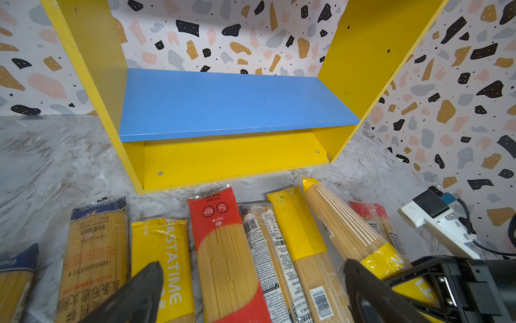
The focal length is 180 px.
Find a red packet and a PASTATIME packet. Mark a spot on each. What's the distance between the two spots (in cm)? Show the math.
Red packet: at (223, 252), depth ≈ 27.9 cm
PASTATIME packet: at (164, 252), depth ≈ 28.7 cm
Difference across the image ≈ 9.6 cm
Depth difference = 28.7 - 27.9 = 0.8 cm
Straight-line distance = √(difference across the image² + depth difference²) = √(9.6² + 0.8²) = 9.6 cm
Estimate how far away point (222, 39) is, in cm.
48.1
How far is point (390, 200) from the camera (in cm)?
49.2
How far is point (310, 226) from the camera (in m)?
0.368
